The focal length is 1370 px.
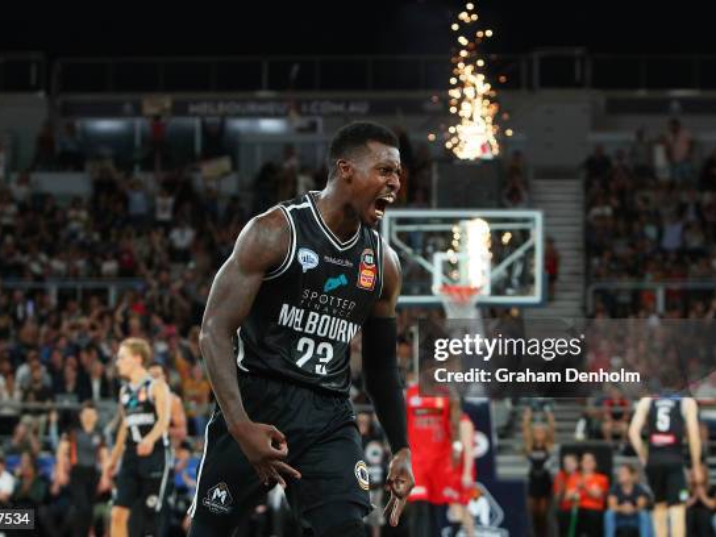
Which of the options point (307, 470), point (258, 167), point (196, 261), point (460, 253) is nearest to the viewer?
point (307, 470)

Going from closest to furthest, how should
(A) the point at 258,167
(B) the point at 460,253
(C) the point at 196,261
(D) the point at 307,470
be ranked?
(D) the point at 307,470
(B) the point at 460,253
(C) the point at 196,261
(A) the point at 258,167

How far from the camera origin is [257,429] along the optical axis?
5.04 m

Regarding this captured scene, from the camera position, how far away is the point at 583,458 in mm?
14693

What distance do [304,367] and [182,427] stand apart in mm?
8480

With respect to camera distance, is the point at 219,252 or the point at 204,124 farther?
the point at 204,124

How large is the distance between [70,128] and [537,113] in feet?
30.7

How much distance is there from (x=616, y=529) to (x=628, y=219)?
33.7 ft

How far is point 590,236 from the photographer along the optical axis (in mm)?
23442

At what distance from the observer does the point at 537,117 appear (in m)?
26.7

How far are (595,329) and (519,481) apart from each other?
503 cm

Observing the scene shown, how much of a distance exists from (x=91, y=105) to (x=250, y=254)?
23.9 meters

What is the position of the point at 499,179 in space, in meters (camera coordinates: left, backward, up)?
(-1.65, -16.00, 1.04)

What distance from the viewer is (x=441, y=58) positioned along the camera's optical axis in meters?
27.0

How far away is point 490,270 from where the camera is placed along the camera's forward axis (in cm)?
1568

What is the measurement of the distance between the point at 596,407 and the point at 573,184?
10.7m

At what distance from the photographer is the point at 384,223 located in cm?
1588

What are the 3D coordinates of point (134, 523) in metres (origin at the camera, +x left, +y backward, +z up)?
(1.88, -11.53, -2.15)

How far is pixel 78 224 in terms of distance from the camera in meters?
24.6

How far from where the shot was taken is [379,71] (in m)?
27.7

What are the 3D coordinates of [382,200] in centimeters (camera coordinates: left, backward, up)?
(-10, -537, 27)

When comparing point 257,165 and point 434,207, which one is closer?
point 434,207
